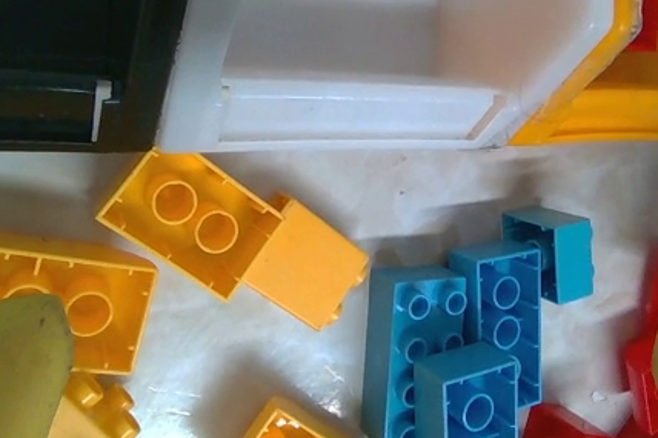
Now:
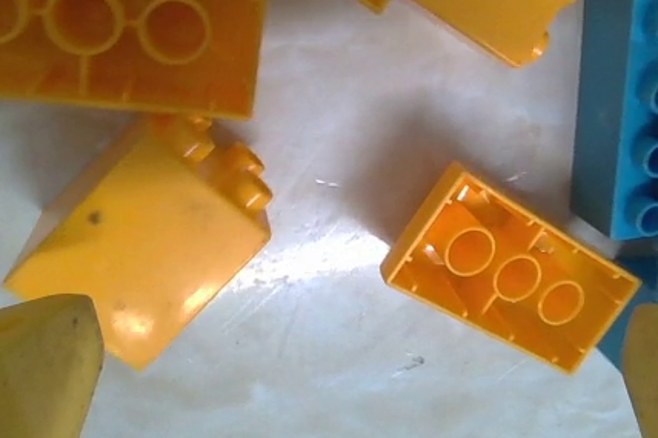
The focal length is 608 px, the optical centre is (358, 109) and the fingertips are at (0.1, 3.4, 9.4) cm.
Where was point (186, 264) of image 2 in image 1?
out of view
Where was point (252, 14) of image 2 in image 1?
[143, 303]
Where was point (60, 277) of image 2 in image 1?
out of view
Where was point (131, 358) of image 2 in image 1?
out of view
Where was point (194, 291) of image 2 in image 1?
out of view
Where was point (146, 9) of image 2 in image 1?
[72, 300]
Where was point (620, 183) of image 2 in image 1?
[389, 411]
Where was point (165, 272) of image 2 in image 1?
out of view
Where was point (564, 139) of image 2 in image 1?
[356, 374]
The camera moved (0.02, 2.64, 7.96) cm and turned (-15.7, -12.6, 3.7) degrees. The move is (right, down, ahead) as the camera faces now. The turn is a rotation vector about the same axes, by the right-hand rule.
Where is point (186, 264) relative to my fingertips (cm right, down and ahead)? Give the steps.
In image 1: out of view, so can't triangulate
Depth by eye ≈ 11.4 cm
Right of the camera = (x − centre x) × depth / focal length = (186 − 358) × 11.4 / 608 = -3.2 cm
Down from the camera = (y − centre y) × depth / focal length = (264 − 109) × 11.4 / 608 = 2.9 cm
From the fingertips = (right, down, depth) − fingertips = (-3.2, 2.9, 11.4) − (0.1, 3.4, 9.4) = (-3.3, -0.5, 2.0) cm
Would closing now pinch that exact spot? no
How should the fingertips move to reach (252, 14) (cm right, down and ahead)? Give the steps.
In image 1: (143, 303)
Lens distortion: small
Without the rotation = (143, 303) rotated by (15.7, 12.6, -3.7) degrees = (298, 133)
Disparity in y = 133 − 14 = 119 px
Pixels from centre = 133 − 109 = 24 px
Depth = (focal length × move down − pixels from centre × move ahead) / disparity = (608 × 2.64 − 24 × 7.96) / 119 = (1605.12 − 191.04) / 119 = 1414.08 / 119 = 11.9 cm
Right of the camera = (x − centre x) × depth / focal length = (252 − 358) × 11.9 / 608 = -2.1 cm
Down from the camera = (y − centre y) × depth / focal length = (14 − 109) × 11.9 / 608 = -1.9 cm
From the fingertips = (right, down, depth) − fingertips = (-2.1, -1.9, 11.9) − (0.1, 3.4, 9.4) = (-2.2, -5.3, 2.5) cm
Would closing now pinch that exact spot? no
